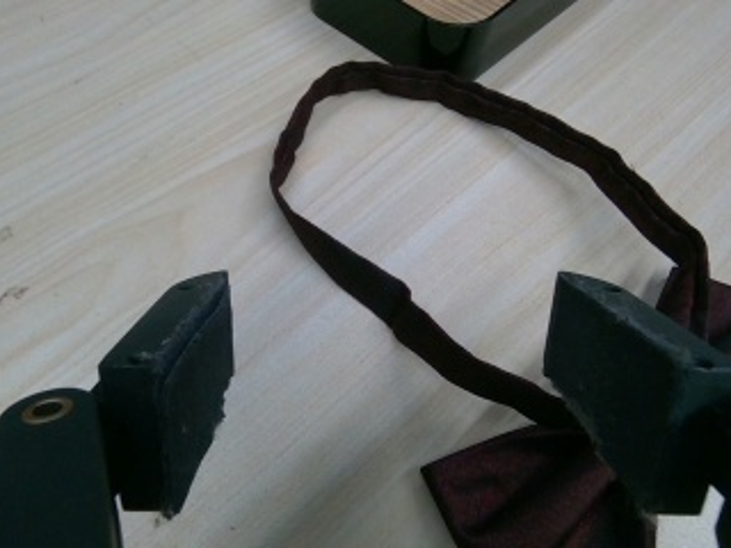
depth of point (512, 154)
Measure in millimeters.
198 mm
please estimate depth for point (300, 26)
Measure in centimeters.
23.3 cm
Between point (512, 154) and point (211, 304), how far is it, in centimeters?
15.0 cm
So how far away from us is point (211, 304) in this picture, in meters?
0.087 m
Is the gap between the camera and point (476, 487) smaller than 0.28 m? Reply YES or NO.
YES
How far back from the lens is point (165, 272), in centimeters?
16.7 cm
